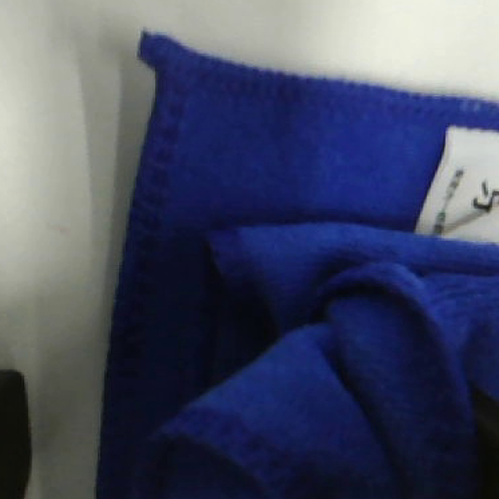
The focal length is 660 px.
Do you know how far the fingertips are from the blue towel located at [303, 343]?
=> ~2.9 cm
